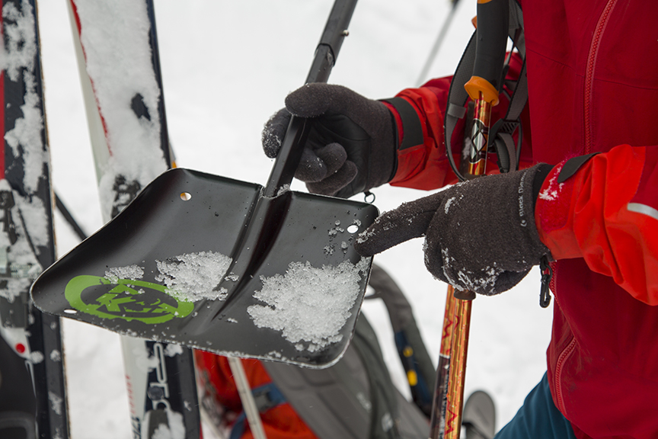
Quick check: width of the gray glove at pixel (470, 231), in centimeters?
11 centimeters

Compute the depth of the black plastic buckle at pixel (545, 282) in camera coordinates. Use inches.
22 inches

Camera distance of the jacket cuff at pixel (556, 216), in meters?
0.48 meters

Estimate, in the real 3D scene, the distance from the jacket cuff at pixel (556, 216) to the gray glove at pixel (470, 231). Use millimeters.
79 millimeters

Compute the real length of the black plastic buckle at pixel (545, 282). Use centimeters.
5 centimeters

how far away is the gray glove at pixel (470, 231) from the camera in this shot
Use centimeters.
51 centimeters

